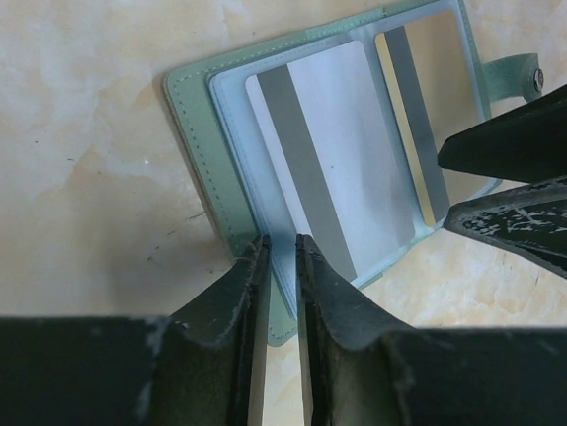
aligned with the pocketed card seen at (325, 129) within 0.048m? yes
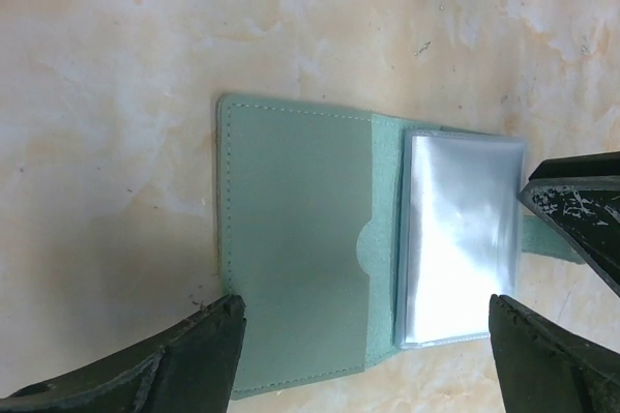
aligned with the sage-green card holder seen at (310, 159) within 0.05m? yes
